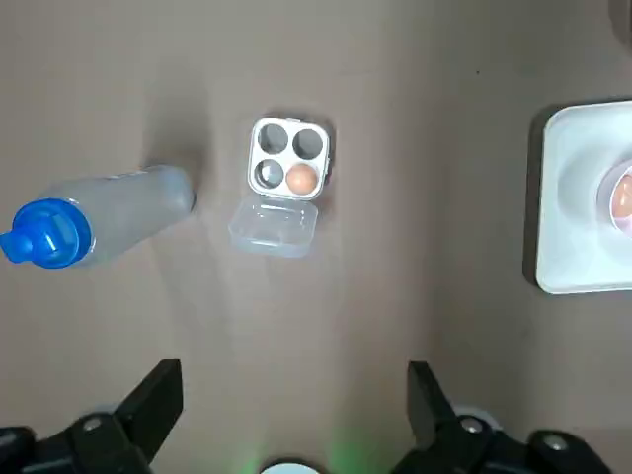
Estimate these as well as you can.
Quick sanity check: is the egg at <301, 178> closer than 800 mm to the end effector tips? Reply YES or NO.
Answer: YES.
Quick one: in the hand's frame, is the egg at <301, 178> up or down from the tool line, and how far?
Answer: 90 mm up.
